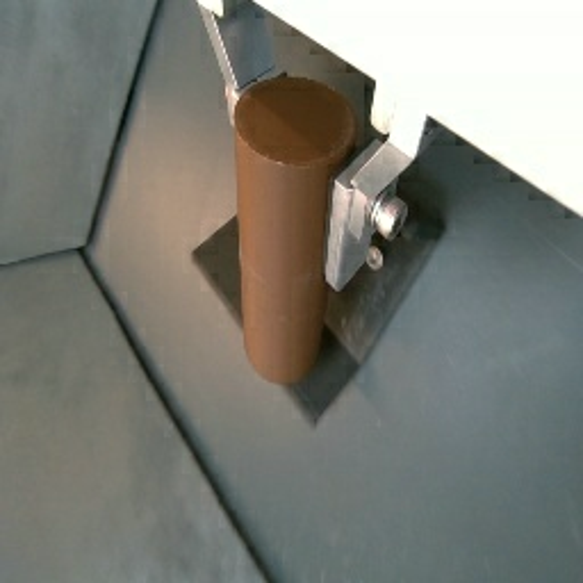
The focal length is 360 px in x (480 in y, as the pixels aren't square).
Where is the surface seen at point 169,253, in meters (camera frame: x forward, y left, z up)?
(0.311, 0.101, 0.025)

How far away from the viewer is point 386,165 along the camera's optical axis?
0.10 m

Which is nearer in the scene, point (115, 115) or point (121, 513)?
point (121, 513)

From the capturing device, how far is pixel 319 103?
12.8 cm

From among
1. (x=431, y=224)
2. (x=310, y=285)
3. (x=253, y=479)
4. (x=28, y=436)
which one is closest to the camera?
(x=310, y=285)

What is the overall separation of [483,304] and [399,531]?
0.12 metres

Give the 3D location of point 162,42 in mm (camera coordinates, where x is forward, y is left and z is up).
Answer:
(298, 103, 159)

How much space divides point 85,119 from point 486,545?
1.278 ft

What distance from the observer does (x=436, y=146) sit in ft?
0.64

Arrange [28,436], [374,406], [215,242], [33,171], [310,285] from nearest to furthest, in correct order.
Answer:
[310,285] → [374,406] → [215,242] → [28,436] → [33,171]

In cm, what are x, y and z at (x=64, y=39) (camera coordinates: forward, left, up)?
(29.6, 18.5, 15.9)

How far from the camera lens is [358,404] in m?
0.23

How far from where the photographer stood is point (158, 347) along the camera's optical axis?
32.8cm

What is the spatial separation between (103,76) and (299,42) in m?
0.19

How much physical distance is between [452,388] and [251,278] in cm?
12.5

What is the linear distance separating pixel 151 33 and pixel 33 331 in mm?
239

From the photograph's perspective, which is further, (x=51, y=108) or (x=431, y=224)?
(x=51, y=108)

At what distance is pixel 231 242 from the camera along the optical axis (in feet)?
0.82

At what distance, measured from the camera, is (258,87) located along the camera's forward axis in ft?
0.44

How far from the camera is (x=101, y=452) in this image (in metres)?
0.30

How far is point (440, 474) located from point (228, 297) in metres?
0.15

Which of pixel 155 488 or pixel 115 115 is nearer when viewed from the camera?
pixel 155 488

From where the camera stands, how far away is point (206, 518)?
28.0cm
